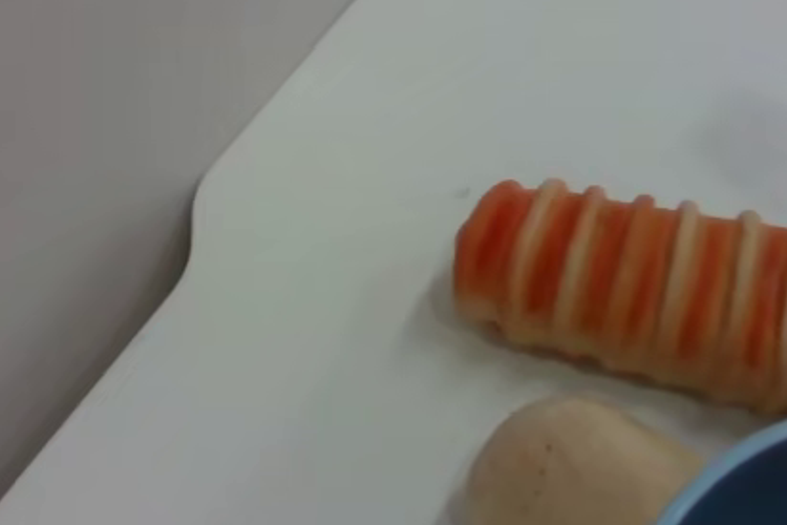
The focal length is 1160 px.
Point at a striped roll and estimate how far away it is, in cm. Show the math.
Position in the image: (742, 310)
Opposite edges: (653, 381), (682, 205)
Span in pixels = sqrt((682 - 653)^2 + (381 - 205)^2) = 178 px
Actual span: about 5.8 cm
Depth = focal length * actual span / span in pixels = 1160 * 5.8 / 178 = 37.8 cm
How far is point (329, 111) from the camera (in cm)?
49.5
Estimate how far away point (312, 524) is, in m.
0.361
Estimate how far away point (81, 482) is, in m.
0.385
